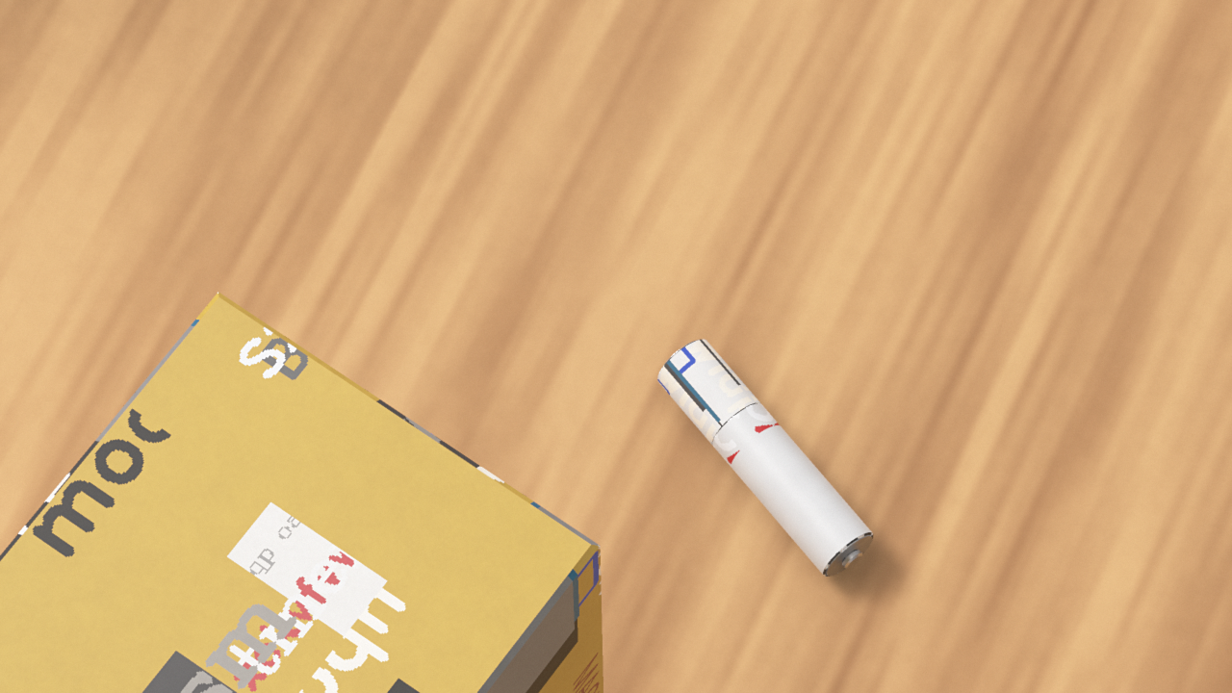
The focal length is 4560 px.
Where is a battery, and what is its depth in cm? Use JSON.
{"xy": [765, 457], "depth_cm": 73.7}
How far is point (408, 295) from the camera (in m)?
0.76
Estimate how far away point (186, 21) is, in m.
0.78
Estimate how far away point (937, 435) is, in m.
0.75
